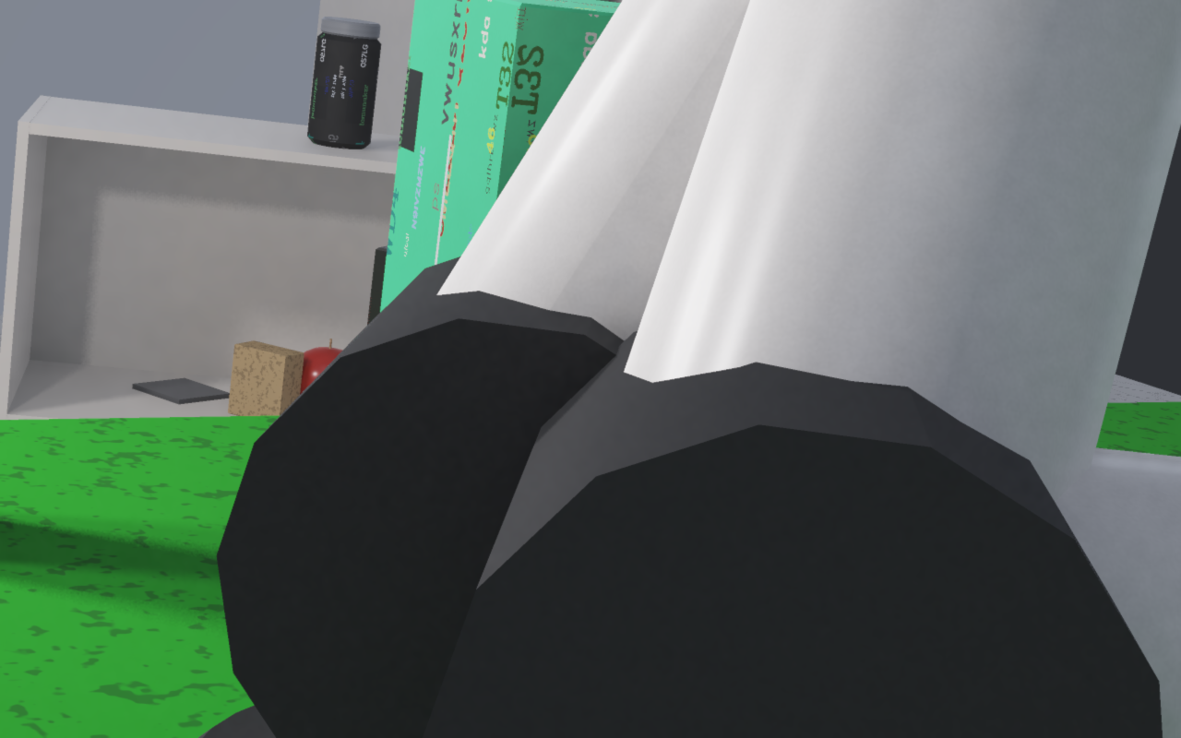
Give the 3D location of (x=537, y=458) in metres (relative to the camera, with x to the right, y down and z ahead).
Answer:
(-0.009, 0.015, 0.358)

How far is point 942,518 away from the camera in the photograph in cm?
28.7

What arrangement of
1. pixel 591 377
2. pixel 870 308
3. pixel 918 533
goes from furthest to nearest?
pixel 591 377, pixel 870 308, pixel 918 533

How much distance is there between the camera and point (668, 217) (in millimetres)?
400

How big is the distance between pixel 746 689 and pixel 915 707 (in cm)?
2.3

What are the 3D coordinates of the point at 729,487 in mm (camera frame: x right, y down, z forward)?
(18, 16, 288)

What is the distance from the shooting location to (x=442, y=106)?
21.35 inches

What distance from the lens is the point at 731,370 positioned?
0.33 m

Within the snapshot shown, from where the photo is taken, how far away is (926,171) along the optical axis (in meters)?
0.33

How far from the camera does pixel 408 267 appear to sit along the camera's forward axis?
1.838 ft

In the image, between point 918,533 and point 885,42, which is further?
point 885,42

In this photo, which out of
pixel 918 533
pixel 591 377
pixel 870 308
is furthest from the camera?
pixel 591 377

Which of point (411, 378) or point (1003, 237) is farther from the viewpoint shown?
point (411, 378)

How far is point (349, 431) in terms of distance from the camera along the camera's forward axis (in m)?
0.39

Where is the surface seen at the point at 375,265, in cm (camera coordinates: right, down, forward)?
(-7.7, -3.7, 78.3)

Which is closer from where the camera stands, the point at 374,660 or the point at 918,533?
the point at 918,533

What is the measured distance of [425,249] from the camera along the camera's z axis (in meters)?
0.55

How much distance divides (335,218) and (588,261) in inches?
79.24

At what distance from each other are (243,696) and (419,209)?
143 mm

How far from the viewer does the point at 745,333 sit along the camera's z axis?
332mm

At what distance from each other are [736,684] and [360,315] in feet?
7.05

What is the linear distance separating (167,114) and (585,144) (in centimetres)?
195.0

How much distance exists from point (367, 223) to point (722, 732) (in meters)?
2.13
